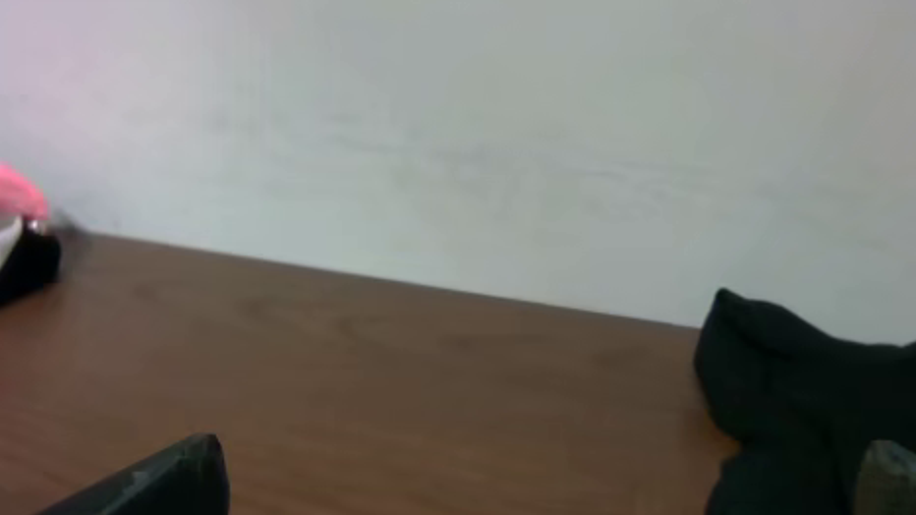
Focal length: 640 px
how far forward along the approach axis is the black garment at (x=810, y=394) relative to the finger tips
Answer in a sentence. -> The forward distance from the fingertips along the approach axis to the black garment at (x=810, y=394) is 30.9 cm.
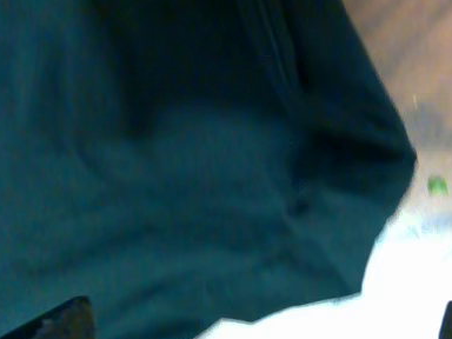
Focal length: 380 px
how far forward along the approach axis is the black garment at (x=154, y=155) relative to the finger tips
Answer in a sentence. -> The forward distance from the fingertips along the approach axis to the black garment at (x=154, y=155) is 8.3 cm.
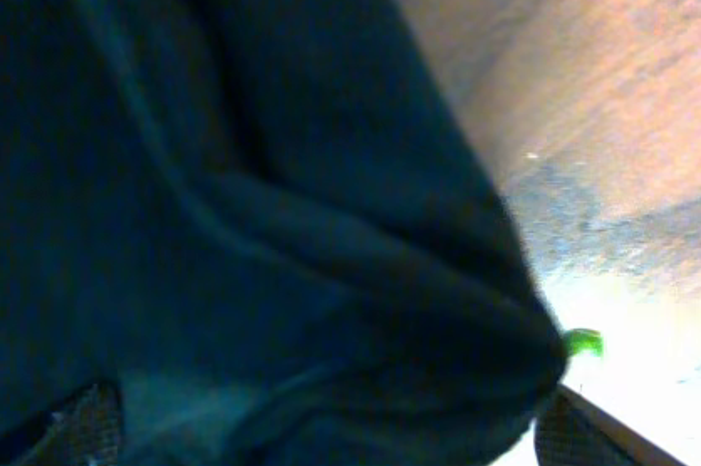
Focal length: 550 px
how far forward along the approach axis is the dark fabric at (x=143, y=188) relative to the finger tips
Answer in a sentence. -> The forward distance from the fingertips along the approach axis to the dark fabric at (x=143, y=188) is 0.6 cm.
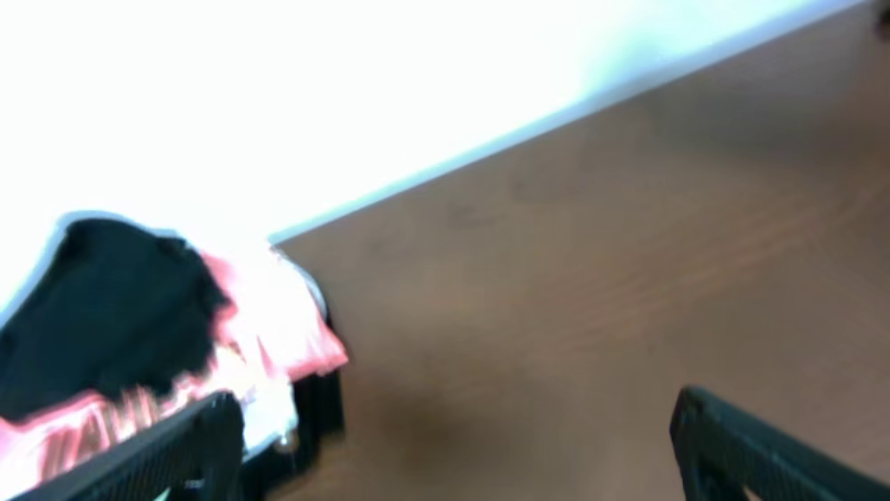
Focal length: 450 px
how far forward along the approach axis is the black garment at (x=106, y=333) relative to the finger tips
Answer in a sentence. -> The forward distance from the fingertips along the approach axis to the black garment at (x=106, y=333) is 18.0 cm.
